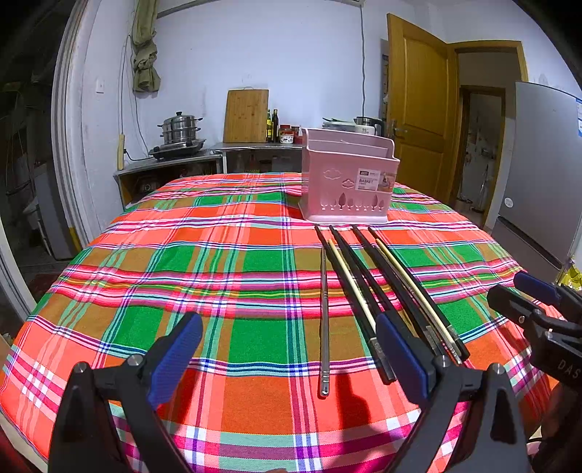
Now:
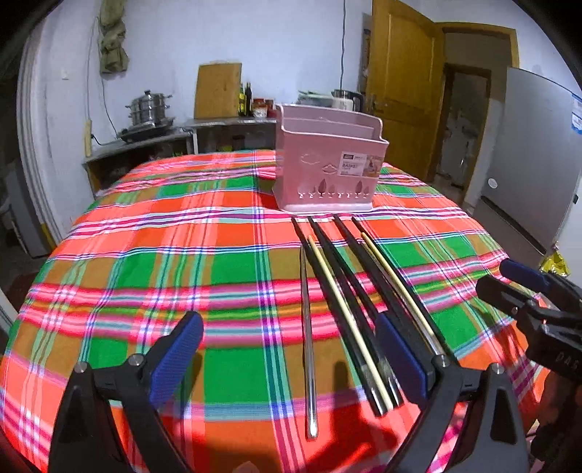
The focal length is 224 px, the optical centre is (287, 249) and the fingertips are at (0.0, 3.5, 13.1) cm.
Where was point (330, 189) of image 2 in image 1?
[349, 202]
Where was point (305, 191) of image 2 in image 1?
[326, 203]
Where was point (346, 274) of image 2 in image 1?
[360, 270]
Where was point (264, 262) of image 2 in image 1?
[289, 257]
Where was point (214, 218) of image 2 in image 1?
[247, 223]
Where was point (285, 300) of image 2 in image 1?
[307, 285]
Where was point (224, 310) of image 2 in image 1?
[253, 290]
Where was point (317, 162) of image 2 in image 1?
[337, 178]
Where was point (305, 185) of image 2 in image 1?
[326, 198]
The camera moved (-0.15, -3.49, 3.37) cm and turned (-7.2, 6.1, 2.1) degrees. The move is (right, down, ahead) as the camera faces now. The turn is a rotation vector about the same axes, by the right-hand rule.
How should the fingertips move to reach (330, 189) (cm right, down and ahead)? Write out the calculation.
Match in image 1: (349, 202)
Lens distortion: small
Without the rotation = (349, 202) rotated by (7.2, -6.1, -2.1) degrees = (323, 171)
Disparity in y = 171 - 189 = -18 px
Pixels from centre = 171 - 249 = -78 px
Depth = (focal length * move down - pixels from centre * move ahead) / disparity = (224 * (-3.49) - (-78) * 3.37) / (-18) = (-781.76 - (-262.86)) / (-18) = -518.9 / (-18) = 28.8 cm
Right of the camera ≈ 5.7 cm
Down from the camera ≈ -8.0 cm
From the fingertips = (right, down, depth) - fingertips = (5.7, -8.0, 28.8) - (0.0, 3.5, 13.1) = (5.7, -11.5, 15.7) cm
Is that point where the fingertips would close? no
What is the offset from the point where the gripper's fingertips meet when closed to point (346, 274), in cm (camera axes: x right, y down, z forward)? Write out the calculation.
Match in image 1: (360, 270)
Lens distortion: small
Without the rotation = (360, 270) rotated by (7.2, -6.1, -2.1) degrees = (334, 239)
Disparity in y = 239 - 274 = -35 px
Pixels from centre = 239 - 249 = -10 px
Depth = (focal length * move down - pixels from centre * move ahead) / disparity = (224 * (-3.49) - (-10) * 3.37) / (-35) = (-781.76 - (-33.7)) / (-35) = -748.06 / (-35) = 21.4 cm
Right of the camera = (x - centre x) * depth / focal length = (346 - 287) * 21.4 / 224 = 5.6 cm
Down from the camera = (y - centre y) * depth / focal length = (274 - 249) * 21.4 / 224 = 2.4 cm
From the fingertips = (right, down, depth) - fingertips = (5.6, 2.4, 21.4) - (0.0, 3.5, 13.1) = (5.6, -1.1, 8.3) cm
Is that point where the fingertips would close? no
